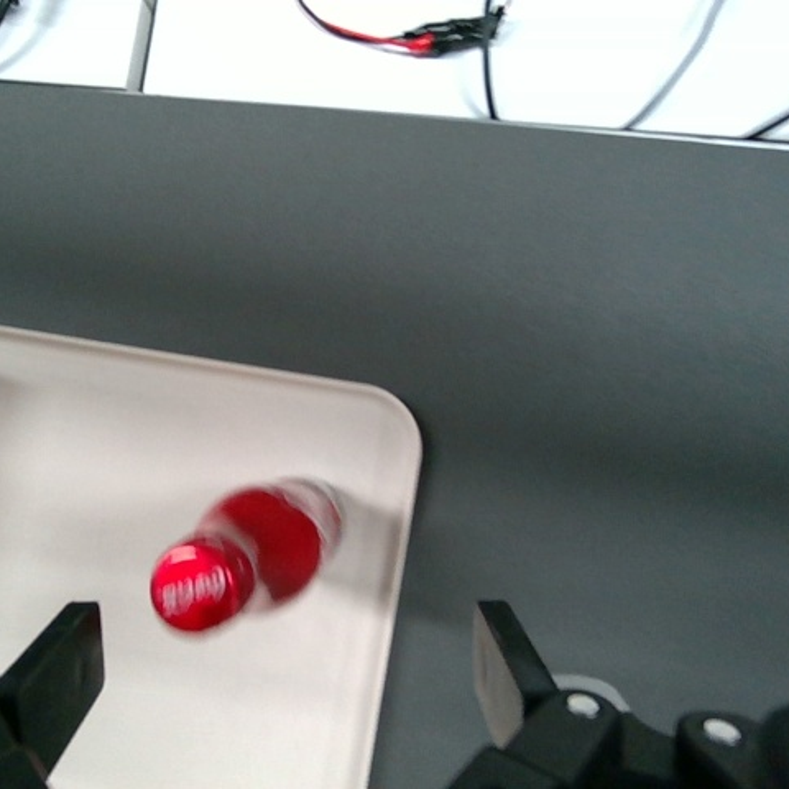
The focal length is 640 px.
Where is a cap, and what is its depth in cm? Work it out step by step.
Pixel: (203, 582)
Edge pixels: (154, 602), (250, 563)
Size in the image = sqrt((250 - 154)^2 + (602 - 563)^2) = 104 px
Actual size ≈ 3.1 cm
Depth = focal length * actual size / size in the image = 640 * 3.1 / 104 = 19.1 cm
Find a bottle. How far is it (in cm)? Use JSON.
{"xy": [260, 543], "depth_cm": 23.3}
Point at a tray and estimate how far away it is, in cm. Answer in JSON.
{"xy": [74, 456], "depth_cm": 37.9}
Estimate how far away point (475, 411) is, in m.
0.359
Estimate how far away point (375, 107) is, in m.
0.398
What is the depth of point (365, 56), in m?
0.402
